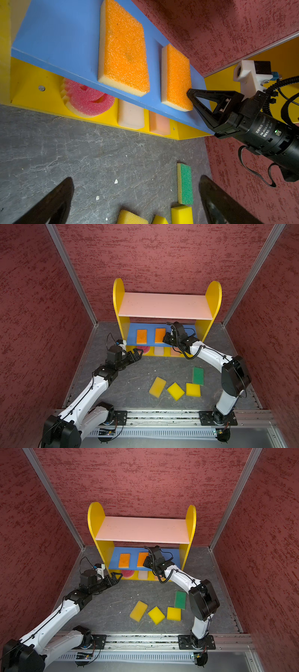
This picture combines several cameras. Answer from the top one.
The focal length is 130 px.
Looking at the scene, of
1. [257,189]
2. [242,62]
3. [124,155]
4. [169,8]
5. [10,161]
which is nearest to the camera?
[10,161]

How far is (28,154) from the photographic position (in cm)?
17.7

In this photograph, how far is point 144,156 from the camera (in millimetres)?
366

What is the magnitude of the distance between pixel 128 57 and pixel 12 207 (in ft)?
0.80

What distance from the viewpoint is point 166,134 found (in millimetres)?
417

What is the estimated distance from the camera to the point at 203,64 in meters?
0.75

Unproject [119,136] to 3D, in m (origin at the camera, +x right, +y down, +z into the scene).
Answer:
(-0.079, 0.058, 0.315)

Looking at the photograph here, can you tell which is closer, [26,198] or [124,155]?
[26,198]

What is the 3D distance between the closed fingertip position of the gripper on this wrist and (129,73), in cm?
11.3

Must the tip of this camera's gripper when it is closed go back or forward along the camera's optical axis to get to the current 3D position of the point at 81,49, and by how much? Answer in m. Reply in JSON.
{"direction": "forward", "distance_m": 0.040}

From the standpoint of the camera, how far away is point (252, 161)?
2.166 ft

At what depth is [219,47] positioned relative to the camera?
647mm

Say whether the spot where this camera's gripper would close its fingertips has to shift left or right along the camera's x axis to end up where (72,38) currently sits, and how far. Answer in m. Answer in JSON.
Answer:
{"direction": "left", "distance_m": 0.074}

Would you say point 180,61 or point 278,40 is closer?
point 180,61

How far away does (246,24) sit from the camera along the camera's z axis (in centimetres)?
54.8

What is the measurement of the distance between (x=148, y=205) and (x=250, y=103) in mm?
311

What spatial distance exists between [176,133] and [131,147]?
9.35 inches

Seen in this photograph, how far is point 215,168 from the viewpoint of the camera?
753 mm

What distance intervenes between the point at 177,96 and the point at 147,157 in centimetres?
21.0

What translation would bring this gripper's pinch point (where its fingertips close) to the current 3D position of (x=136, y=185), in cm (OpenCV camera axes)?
(-2.3, 12.5, 22.5)

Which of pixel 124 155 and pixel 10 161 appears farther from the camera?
pixel 124 155

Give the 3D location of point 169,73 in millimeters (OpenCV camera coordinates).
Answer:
(35, -68, 240)

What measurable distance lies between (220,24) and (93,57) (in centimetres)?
58.3

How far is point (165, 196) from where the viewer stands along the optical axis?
39.0 centimetres

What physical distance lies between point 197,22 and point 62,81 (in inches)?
20.88

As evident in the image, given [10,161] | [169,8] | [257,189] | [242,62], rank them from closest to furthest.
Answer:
[10,161] → [242,62] → [169,8] → [257,189]

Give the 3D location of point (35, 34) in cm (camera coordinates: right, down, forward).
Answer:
(-10.3, -6.5, 10.2)
